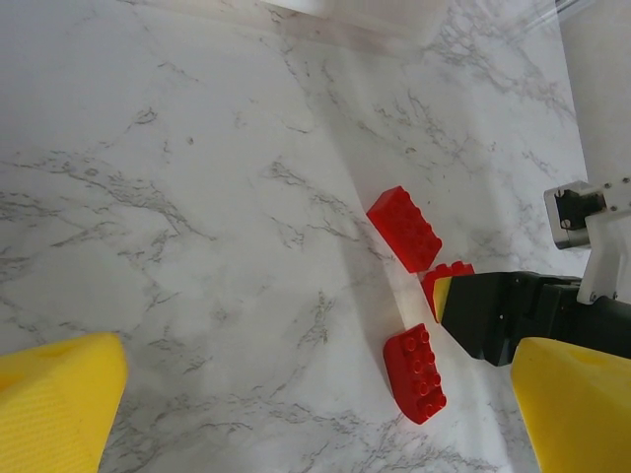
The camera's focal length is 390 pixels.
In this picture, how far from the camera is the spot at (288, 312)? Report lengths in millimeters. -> 245
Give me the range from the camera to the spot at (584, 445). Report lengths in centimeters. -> 7.1
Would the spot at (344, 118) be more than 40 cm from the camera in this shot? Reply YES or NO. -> NO
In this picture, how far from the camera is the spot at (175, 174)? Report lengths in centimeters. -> 22.0
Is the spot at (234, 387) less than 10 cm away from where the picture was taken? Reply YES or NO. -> NO
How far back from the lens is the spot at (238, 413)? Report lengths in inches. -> 8.4
